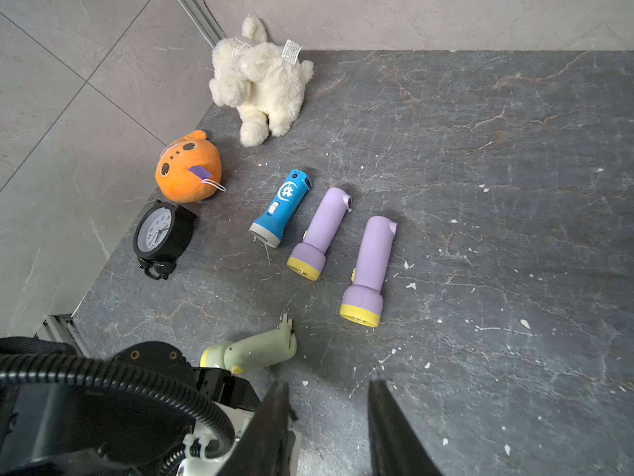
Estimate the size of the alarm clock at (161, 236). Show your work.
Real span ~ 13.8 cm
Edges: (143, 269), (179, 205)
Span in pixels = sqrt((179 - 143)**2 + (269 - 205)**2) = 73 px
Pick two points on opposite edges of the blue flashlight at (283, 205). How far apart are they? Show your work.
Real span ~ 11.5 cm
Edges: (261, 240), (305, 173)
Span in pixels = sqrt((305 - 261)**2 + (240 - 173)**2) = 80 px
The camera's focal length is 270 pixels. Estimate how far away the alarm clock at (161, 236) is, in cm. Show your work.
Depth = focal length * real span / span in pixels = 270 * 13.8 / 73 = 51.0 cm
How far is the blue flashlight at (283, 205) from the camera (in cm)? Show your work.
Depth = focal length * real span / span in pixels = 270 * 11.5 / 80 = 38.8 cm
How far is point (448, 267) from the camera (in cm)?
30.6
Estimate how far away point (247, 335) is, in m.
0.376
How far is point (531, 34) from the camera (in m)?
0.355
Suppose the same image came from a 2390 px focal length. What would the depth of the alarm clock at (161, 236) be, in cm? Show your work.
Depth = focal length * real span / span in pixels = 2390 * 13.8 / 73 = 451.8 cm
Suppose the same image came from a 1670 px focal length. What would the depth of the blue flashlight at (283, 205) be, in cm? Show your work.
Depth = focal length * real span / span in pixels = 1670 * 11.5 / 80 = 240.1 cm
